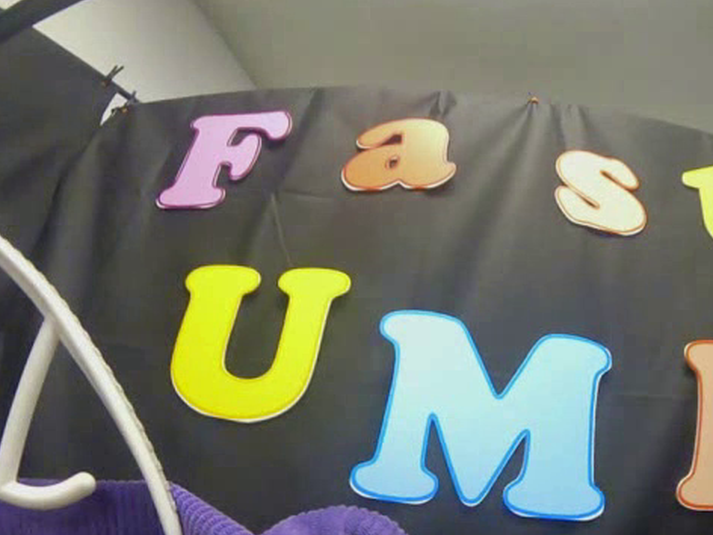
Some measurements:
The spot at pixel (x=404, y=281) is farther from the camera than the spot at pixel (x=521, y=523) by 25.5 cm.
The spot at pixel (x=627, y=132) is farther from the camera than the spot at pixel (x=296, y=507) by 28.8 cm.
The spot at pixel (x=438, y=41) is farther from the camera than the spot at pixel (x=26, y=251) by 113.3 cm.
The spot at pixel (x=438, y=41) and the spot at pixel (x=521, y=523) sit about 235.9 cm from each other.
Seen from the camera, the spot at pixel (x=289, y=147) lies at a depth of 104.6 cm.
